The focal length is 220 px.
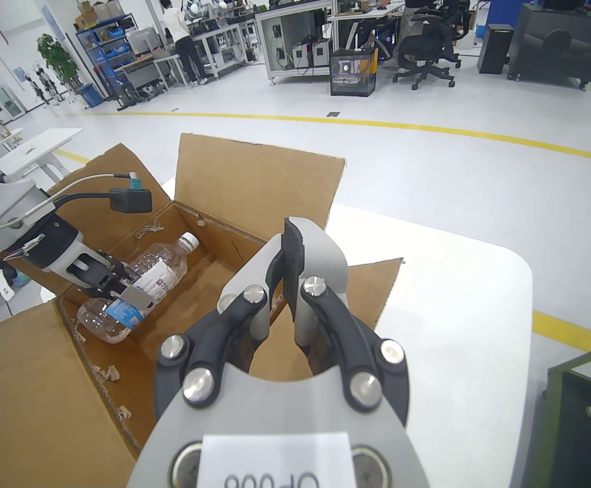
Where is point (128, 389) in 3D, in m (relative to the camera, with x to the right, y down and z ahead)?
(-0.185, 0.182, 0.242)

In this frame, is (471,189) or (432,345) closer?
(432,345)

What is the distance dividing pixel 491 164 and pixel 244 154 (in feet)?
6.337

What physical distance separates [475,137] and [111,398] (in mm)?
2456

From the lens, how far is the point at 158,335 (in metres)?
0.403

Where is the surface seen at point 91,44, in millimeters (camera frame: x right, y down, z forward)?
(-3904, -3755, 3959)

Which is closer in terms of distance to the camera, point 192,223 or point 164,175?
point 192,223

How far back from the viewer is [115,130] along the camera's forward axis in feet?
11.517

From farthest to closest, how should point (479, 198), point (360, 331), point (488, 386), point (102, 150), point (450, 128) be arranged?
1. point (102, 150)
2. point (450, 128)
3. point (479, 198)
4. point (488, 386)
5. point (360, 331)

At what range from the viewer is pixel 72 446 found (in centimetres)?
16.3

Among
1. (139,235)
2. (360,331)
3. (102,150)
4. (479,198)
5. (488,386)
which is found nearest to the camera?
(360,331)

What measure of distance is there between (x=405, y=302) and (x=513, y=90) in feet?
10.890

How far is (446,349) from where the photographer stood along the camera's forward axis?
12.54 inches

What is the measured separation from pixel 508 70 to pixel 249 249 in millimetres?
4067

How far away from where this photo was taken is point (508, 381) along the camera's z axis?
0.263 meters

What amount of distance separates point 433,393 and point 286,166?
14.27 inches

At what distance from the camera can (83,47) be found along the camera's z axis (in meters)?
3.941

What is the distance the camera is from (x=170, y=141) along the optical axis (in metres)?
2.720

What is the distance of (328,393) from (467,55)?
186.53 inches

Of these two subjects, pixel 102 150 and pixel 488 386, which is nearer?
pixel 488 386

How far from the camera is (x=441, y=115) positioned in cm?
201.4

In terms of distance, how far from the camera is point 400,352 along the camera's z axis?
67 mm

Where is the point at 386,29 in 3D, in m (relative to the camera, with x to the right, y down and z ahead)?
(1.188, -2.430, 2.456)
